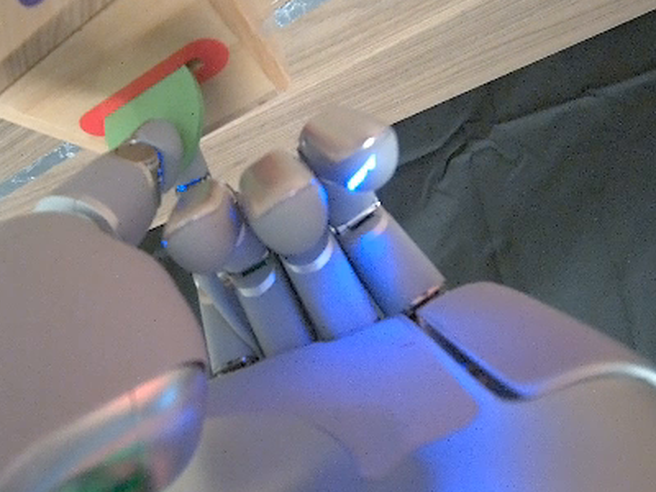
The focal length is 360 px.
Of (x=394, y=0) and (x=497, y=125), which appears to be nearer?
(x=394, y=0)

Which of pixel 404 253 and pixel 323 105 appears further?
pixel 323 105

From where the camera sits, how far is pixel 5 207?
333mm

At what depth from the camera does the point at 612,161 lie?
0.475 m

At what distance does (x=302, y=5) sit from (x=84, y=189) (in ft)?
0.749

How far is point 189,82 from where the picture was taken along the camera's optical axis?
119mm

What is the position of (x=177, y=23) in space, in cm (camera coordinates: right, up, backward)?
(-4.7, 6.4, -11.0)

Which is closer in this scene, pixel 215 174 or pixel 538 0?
pixel 538 0

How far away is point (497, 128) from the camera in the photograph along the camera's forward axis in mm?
494

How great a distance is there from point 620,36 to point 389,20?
323 millimetres

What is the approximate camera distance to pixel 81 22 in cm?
9.5

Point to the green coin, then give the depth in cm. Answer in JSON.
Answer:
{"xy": [168, 100], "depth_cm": 11.8}

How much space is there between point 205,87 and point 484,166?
16.66 inches

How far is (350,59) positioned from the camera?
0.332 meters

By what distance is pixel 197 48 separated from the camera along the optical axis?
0.123 metres

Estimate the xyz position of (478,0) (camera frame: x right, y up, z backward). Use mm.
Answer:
(114, 179, -329)

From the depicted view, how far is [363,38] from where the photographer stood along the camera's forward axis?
31.1 cm

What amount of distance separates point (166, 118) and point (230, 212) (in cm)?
5.8
